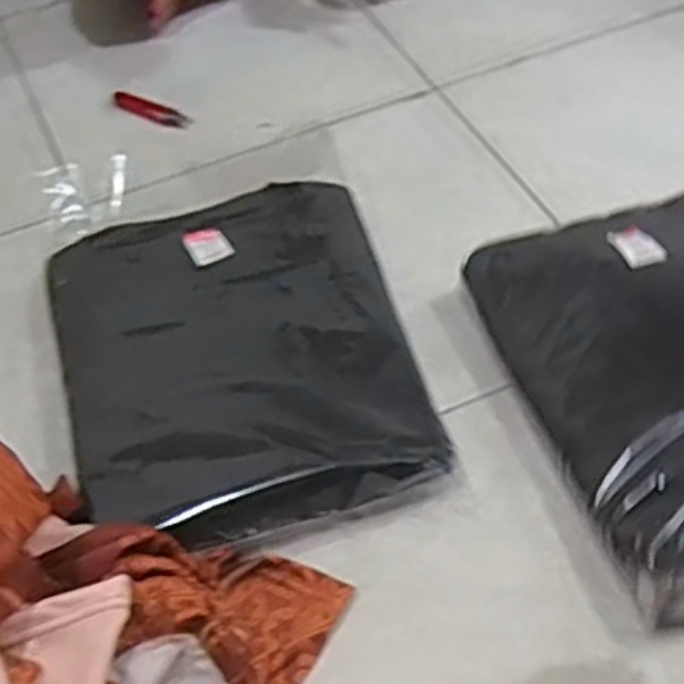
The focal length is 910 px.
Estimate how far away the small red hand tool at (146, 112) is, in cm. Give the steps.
Edges: (112, 97), (189, 124)
Actual size across the line of sight ≈ 8.7 cm
Size in pixels = √((189 - 112)² + (124 - 97)²) = 82 px
Depth = focal length · actual size / size in pixels = 910 · 8.7 / 82 = 96.5 cm
